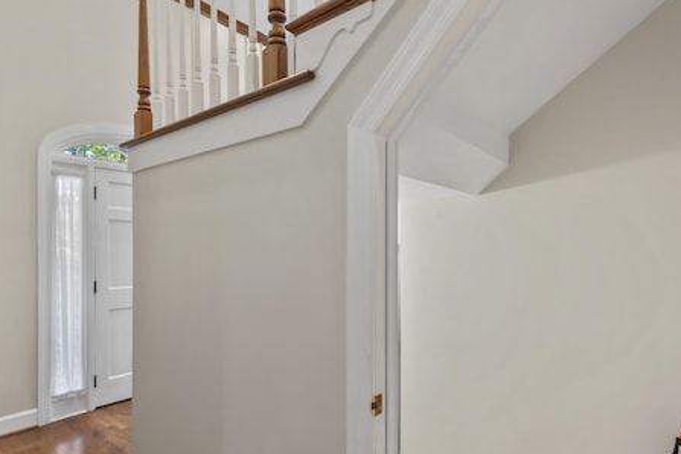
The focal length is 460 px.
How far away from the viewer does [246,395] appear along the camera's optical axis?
1.65 metres

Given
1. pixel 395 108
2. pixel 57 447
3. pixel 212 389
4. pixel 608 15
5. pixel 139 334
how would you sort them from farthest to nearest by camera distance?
pixel 57 447
pixel 139 334
pixel 212 389
pixel 608 15
pixel 395 108

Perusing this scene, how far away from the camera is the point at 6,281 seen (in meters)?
3.16

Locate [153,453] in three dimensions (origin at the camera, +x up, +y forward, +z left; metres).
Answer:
(-1.07, 2.12, 0.89)

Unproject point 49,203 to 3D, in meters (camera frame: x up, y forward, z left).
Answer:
(0.17, 3.38, 2.16)

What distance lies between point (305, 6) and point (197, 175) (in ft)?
9.43

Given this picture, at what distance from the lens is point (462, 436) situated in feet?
6.82

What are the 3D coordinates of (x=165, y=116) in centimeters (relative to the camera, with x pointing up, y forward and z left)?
(53, 224, 85)

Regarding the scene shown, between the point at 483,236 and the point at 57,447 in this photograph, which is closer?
the point at 483,236

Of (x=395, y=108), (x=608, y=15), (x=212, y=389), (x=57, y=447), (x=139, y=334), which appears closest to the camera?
(x=395, y=108)

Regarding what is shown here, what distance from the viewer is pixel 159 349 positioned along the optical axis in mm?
2108

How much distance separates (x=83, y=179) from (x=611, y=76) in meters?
3.66

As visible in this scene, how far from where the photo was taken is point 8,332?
3151 millimetres

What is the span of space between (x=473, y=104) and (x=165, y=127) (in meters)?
1.33

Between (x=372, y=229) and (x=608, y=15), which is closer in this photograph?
(x=372, y=229)

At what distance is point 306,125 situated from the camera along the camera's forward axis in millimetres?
1465

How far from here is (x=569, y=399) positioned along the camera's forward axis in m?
1.78

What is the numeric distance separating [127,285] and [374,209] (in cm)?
334

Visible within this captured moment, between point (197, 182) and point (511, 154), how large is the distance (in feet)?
4.33

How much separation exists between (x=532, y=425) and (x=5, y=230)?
3.47 metres

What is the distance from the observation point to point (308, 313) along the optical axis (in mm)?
1446

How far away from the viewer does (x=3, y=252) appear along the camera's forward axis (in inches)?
124

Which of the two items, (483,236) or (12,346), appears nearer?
(483,236)
